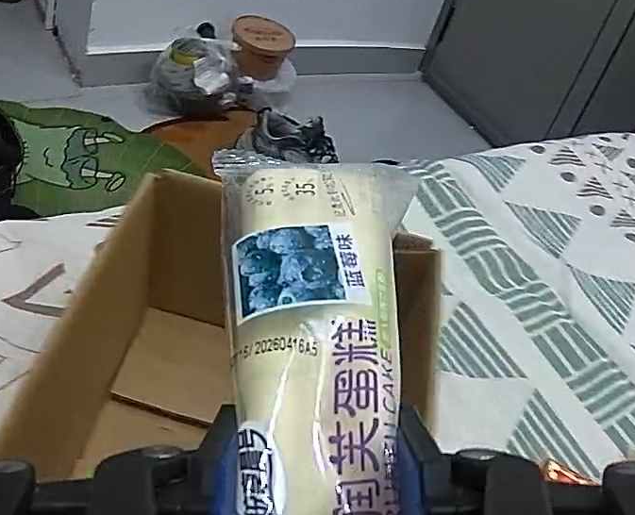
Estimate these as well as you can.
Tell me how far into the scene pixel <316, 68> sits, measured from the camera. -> 1.635 metres.
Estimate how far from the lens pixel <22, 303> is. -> 0.368 metres.
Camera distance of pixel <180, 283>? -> 0.387 metres.
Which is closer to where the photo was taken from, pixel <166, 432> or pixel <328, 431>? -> Pixel <328, 431>.
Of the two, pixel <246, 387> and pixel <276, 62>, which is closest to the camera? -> Pixel <246, 387>.
